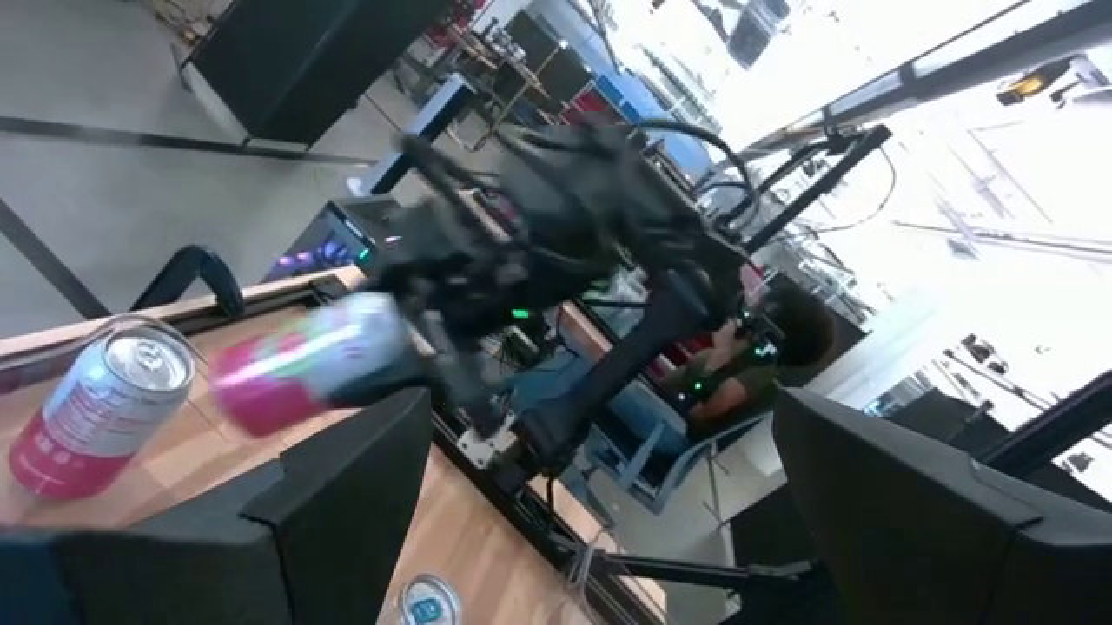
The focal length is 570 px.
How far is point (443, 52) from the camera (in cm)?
498.4
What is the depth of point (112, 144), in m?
2.017
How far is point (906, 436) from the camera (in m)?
0.083
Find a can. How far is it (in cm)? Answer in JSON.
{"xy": [122, 391], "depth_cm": 35.4}
